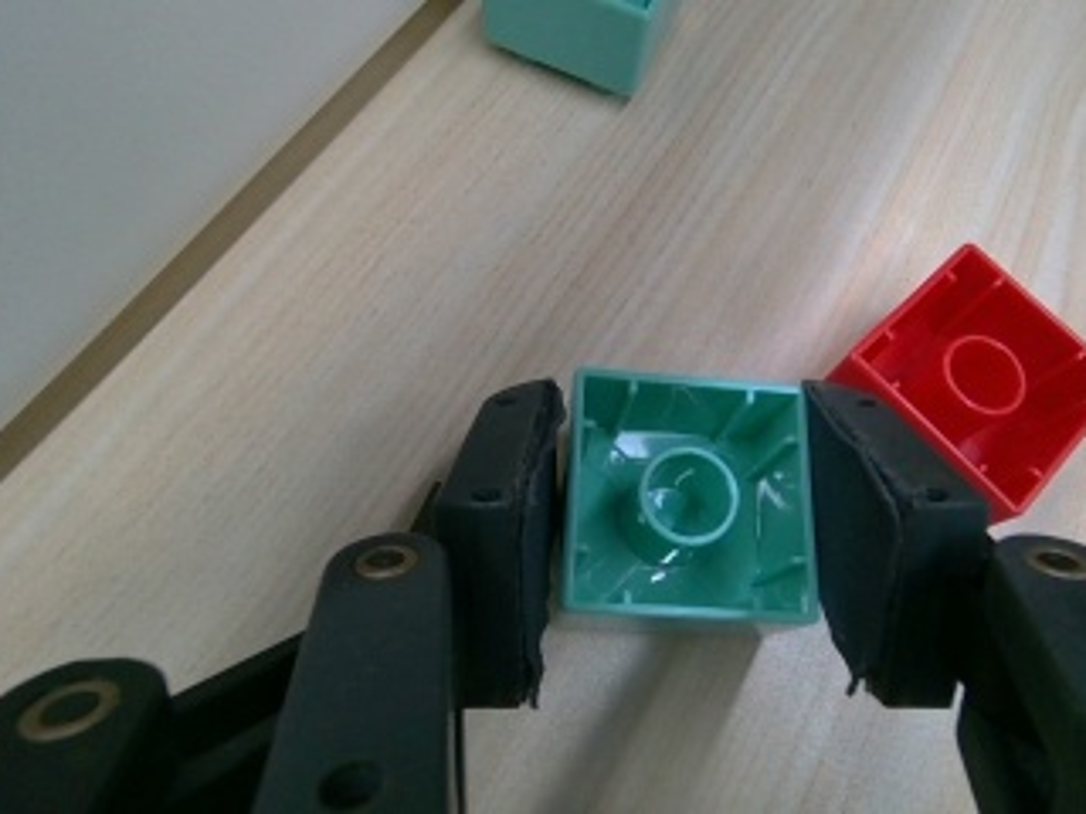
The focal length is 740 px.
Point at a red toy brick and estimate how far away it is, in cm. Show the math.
Position in the image: (996, 381)
Edges: (899, 309), (1066, 452)
Size in the image = sqrt((1066 - 899)^2 + (452 - 309)^2) = 220 px
Physical size: about 3.1 cm
Depth = focal length * physical size / size in the image = 740 * 3.1 / 220 = 10.4 cm
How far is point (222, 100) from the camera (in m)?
0.101
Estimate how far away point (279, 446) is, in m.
0.112
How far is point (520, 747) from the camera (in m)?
0.101
